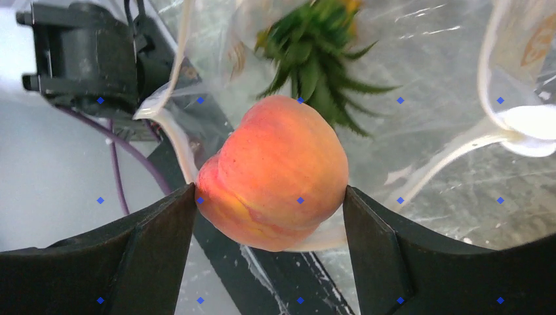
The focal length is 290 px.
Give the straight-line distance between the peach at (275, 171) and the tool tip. 3.0 cm
